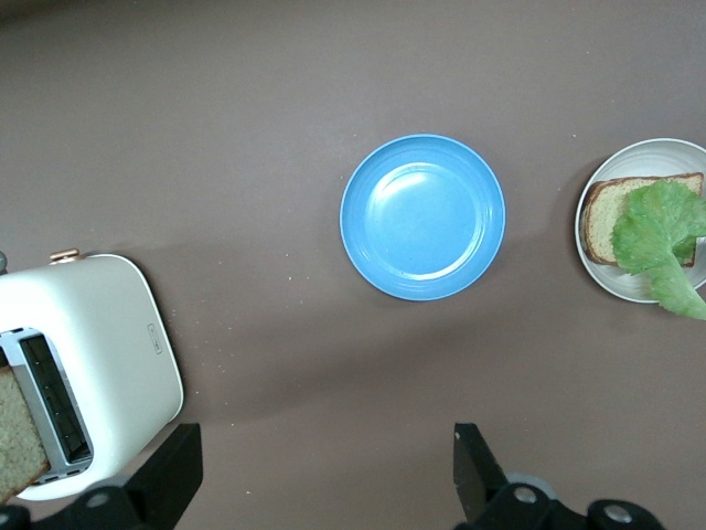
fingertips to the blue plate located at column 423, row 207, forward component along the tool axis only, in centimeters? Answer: 37.2
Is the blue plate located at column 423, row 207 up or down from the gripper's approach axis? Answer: up
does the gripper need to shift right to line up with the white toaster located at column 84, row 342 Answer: No.
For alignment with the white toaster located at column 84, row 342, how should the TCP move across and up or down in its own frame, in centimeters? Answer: left 24.6, down 2.7
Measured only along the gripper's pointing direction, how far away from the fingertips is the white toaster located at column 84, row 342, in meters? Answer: 0.232
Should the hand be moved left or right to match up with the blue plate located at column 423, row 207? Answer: right
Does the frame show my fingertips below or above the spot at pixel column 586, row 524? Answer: Above.
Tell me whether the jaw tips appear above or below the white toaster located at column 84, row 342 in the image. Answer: Below.
